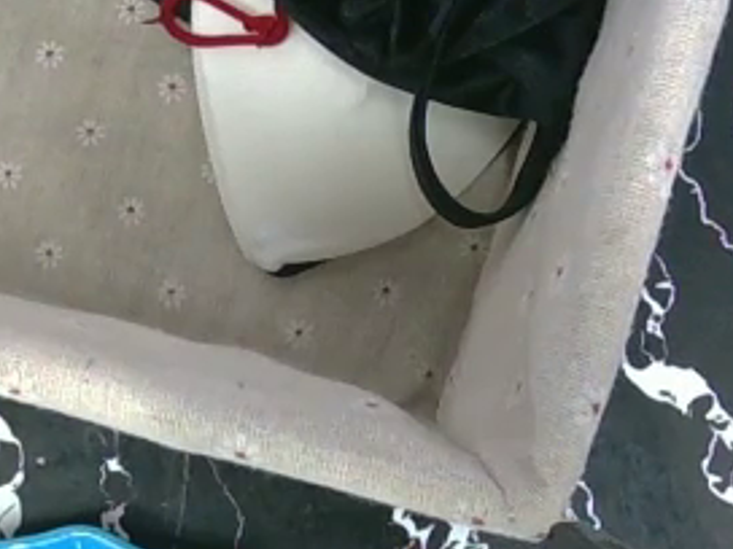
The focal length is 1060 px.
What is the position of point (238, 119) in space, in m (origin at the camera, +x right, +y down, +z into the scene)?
(-0.042, -0.050, 0.351)

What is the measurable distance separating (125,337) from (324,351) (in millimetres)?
152

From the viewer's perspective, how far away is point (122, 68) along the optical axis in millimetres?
388

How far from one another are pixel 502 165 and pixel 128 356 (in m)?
0.174

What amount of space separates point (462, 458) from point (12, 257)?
232mm

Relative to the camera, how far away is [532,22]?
29.8cm

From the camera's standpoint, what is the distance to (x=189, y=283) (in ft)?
1.242

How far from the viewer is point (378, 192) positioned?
0.355 metres

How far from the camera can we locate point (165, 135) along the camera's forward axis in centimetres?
38.5

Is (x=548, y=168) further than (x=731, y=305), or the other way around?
(x=731, y=305)

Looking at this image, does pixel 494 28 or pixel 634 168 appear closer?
pixel 634 168

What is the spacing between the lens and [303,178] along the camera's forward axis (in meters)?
0.353

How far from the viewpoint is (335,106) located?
1.120 feet

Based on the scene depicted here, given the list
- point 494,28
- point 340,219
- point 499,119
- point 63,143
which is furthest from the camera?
point 63,143

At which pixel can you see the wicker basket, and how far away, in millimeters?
(208, 399), 203 millimeters

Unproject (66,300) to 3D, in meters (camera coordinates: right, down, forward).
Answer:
(-0.109, 0.009, 0.376)

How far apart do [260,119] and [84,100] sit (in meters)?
0.079

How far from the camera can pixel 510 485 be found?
0.199m
